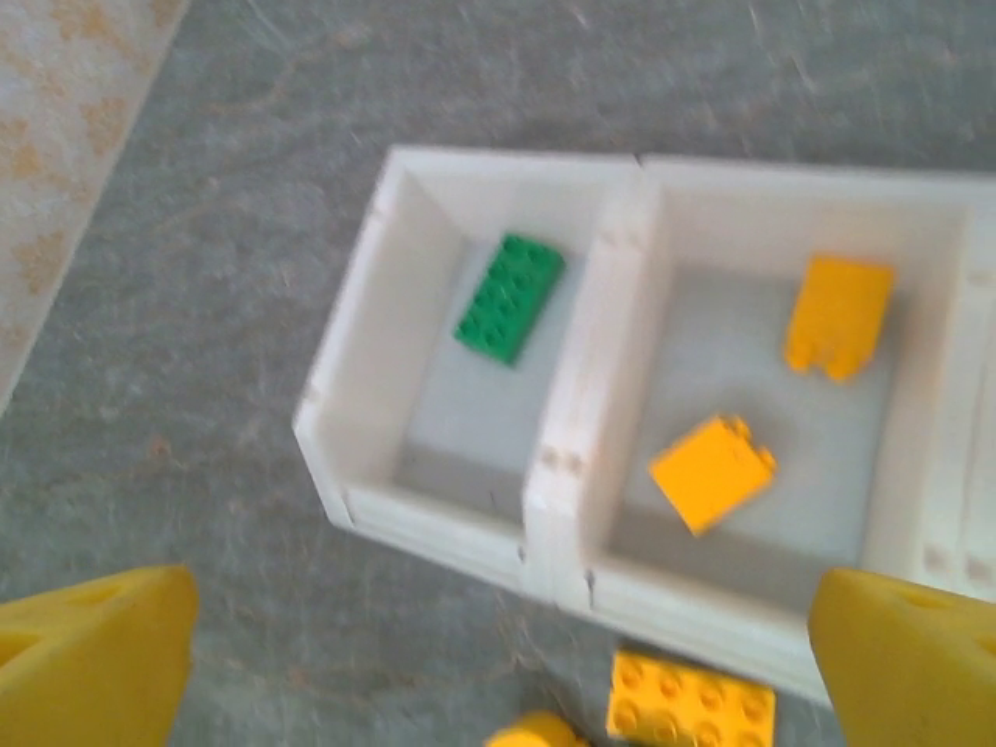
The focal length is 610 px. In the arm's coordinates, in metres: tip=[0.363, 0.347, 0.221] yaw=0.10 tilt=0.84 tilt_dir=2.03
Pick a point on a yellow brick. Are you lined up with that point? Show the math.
Yellow brick: at (710, 470)
Spot straight below the gripper: (656, 580)
Gap right in the picture ~ 0.024 m
Gap up in the picture ~ 0.041 m
Picture right, in the arm's axes = (cos(yaw), sin(yaw)) = (cos(0.10), sin(0.10)) = (0.995, 0.100)
Picture up, in the arm's axes = (-sin(yaw), cos(yaw)) = (-0.100, 0.995)
Move = gap right * picture right + gap up * picture up = 0.024 * (0.995, 0.100) + 0.041 * (-0.100, 0.995) = (0.020, 0.043) m
New position = tip + move = (0.363, 0.347) + (0.020, 0.043) = (0.383, 0.390) m
Distance to move = sqrt(0.020**2 + 0.043**2) = 0.047 m
Lined up (within 0.02 m)? 0.047 >= 0.02, so no
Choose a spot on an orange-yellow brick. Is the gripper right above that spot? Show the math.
Orange-yellow brick: at (842, 302)
Spot straight below the gripper: (656, 580)
Gap right in the picture ~ 0.081 m
Gap up in the picture ~ 0.105 m
Picture right, in the arm's axes = (cos(yaw), sin(yaw)) = (cos(0.10), sin(0.10)) = (0.995, 0.100)
Picture up, in the arm's axes = (-sin(yaw), cos(yaw)) = (-0.100, 0.995)
Move = gap right * picture right + gap up * picture up = 0.081 * (0.995, 0.100) + 0.105 * (-0.100, 0.995) = (0.070, 0.113) m
New position = tip + move = (0.363, 0.347) + (0.070, 0.113) = (0.433, 0.460) m
Distance to move = sqrt(0.070**2 + 0.113**2) = 0.133 m
Lined up (within 0.02 m)? 0.133 >= 0.02, so no
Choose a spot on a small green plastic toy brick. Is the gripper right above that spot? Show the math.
Small green plastic toy brick: at (523, 271)
Spot straight below the gripper: (656, 580)
Gap right in the picture ~ -0.057 m
Gap up in the picture ~ 0.148 m
Picture right, in the arm's axes = (cos(yaw), sin(yaw)) = (cos(0.10), sin(0.10)) = (0.995, 0.100)
Picture up, in the arm's axes = (-sin(yaw), cos(yaw)) = (-0.100, 0.995)
Move = gap right * picture right + gap up * picture up = -0.057 * (0.995, 0.100) + 0.148 * (-0.100, 0.995) = (-0.072, 0.142) m
New position = tip + move = (0.363, 0.347) + (-0.072, 0.142) = (0.291, 0.489) m
Distance to move = sqrt((-0.072)**2 + 0.142**2) = 0.159 m
Lined up (within 0.02 m)? 0.159 >= 0.02, so no
